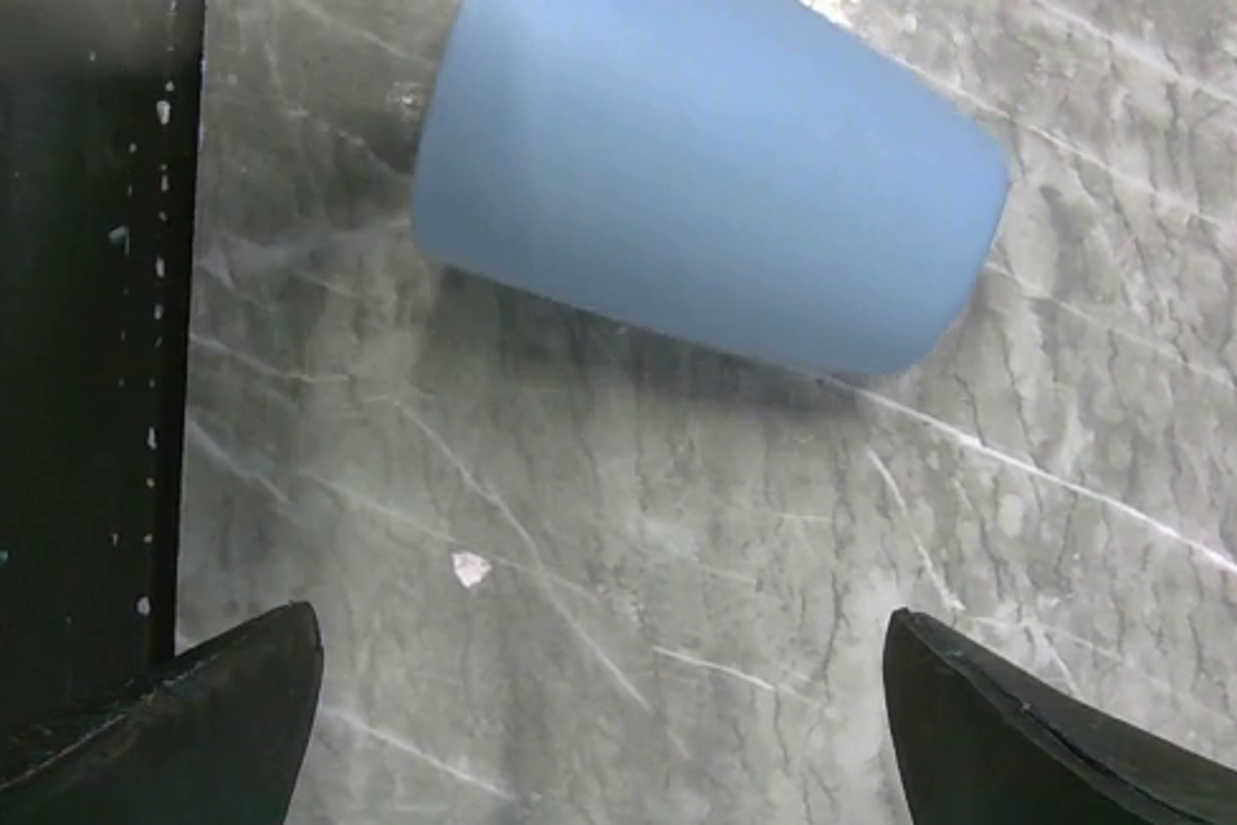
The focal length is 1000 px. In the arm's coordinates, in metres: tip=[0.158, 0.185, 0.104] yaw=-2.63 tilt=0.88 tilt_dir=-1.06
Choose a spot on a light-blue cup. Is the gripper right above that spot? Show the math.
Light-blue cup: at (666, 150)
Where the gripper would land: (611, 589)
Offset right in the image: about 0.011 m
Offset up in the image: about 0.081 m
Image right, in the arm's axes = (cos(yaw), sin(yaw)) = (cos(-2.63), sin(-2.63)) = (-0.872, -0.490)
Image up, in the arm's axes = (-sin(yaw), cos(yaw)) = (0.490, -0.872)
Move = offset right * image right + offset up * image up = 0.011 * (-0.872, -0.490) + 0.081 * (0.490, -0.872) = (0.030, -0.076) m
Target = tip + move = (0.158, 0.185) + (0.030, -0.076) = (0.188, 0.109) m
Distance to move = sqrt(0.030^2 + (-0.076)^2) = 0.082 m
Lined up (within 0.02 m)? 0.082 >= 0.02, so no
